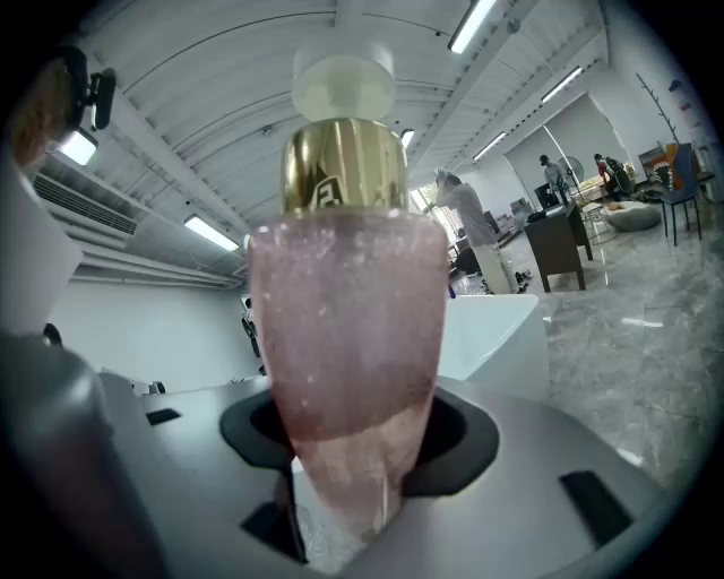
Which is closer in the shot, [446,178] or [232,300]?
[446,178]

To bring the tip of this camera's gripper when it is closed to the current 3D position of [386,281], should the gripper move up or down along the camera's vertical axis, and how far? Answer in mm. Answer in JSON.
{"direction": "up", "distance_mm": 54}

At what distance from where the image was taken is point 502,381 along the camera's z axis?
678 mm

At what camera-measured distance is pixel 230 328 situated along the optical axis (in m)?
3.31

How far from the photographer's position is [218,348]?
265.1 centimetres

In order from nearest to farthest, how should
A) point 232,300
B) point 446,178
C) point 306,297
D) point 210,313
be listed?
point 306,297
point 446,178
point 210,313
point 232,300

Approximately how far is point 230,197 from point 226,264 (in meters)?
2.15

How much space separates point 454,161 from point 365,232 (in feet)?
19.29

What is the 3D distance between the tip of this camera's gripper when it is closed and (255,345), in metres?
4.10

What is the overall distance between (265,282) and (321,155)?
0.175ft

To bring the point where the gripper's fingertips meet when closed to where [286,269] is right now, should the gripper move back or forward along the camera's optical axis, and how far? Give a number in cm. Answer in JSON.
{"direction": "back", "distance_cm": 5.6}

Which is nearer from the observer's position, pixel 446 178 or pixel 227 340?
pixel 446 178

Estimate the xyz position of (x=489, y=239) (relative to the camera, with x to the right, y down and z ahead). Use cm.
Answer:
(131.5, -48.0, 149.6)

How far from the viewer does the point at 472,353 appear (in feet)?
3.53

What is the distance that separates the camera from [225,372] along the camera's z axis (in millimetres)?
2480

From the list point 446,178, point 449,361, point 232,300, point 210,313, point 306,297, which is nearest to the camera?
point 306,297

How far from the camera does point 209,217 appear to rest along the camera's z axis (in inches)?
74.00

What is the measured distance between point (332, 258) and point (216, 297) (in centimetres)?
477.0

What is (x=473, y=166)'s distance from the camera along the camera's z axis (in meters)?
4.59

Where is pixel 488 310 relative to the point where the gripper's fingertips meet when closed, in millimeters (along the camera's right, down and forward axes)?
(835, 113, 861)

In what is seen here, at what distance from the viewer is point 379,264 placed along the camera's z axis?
0.05 m

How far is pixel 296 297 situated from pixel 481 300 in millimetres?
1283

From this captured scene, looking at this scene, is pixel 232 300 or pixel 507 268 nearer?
pixel 507 268

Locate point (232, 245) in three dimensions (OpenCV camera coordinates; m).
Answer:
(-2.149, -0.652, 2.372)

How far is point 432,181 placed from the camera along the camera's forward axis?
4.40 metres

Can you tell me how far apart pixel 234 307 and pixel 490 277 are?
17.594 ft

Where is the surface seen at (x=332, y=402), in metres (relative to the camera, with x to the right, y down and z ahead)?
(-0.010, 0.040, 0.051)
